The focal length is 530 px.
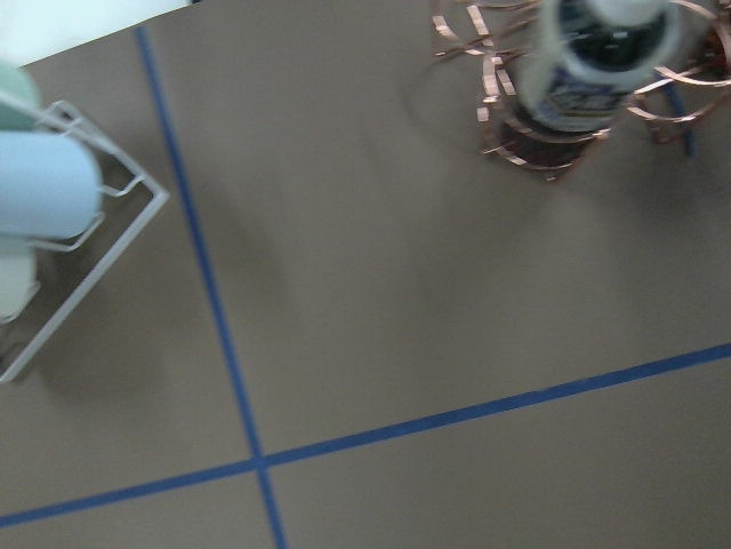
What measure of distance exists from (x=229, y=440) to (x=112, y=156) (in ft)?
0.868

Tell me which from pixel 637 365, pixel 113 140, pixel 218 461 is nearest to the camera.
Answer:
pixel 637 365

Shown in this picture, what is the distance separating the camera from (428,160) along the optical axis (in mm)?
428

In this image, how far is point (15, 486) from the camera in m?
0.459

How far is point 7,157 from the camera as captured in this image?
32.7 centimetres

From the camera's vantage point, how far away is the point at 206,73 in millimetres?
458

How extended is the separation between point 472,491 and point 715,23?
0.400 m

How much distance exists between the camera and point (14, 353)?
0.464 m

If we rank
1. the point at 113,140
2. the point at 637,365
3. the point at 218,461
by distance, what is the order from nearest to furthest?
the point at 637,365 < the point at 218,461 < the point at 113,140

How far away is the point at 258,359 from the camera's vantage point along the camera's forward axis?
1.432 feet

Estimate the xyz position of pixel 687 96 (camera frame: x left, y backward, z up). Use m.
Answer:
(-0.245, -0.404, 0.138)

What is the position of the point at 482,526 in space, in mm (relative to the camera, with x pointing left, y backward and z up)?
(-89, -406, -190)

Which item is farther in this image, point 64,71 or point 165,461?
point 64,71

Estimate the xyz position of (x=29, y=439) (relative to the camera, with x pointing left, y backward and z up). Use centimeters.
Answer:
(29.3, -46.0, -14.1)

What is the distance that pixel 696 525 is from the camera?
0.386m

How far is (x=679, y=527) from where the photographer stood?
0.387 metres

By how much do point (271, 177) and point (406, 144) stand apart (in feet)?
0.377

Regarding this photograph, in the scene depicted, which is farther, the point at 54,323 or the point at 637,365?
the point at 54,323

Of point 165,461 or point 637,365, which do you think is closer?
point 637,365

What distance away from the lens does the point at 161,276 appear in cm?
45.2

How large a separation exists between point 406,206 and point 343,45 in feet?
0.480

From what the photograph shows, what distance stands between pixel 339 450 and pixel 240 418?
8.6 centimetres

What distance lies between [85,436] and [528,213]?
412 mm
